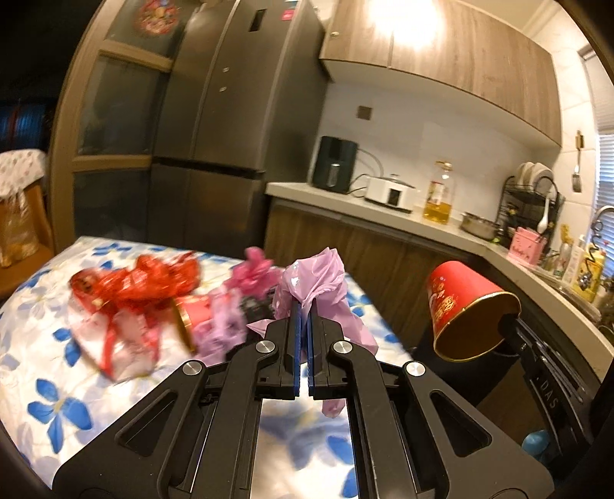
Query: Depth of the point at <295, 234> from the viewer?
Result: 40.5 inches.
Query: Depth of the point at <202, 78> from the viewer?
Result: 32.7 inches.
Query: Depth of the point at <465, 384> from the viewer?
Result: 10.6 inches.
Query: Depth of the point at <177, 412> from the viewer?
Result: 1.8 inches.
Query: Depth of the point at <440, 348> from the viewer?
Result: 5.8 inches.
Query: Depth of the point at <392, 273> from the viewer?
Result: 36.9 inches.
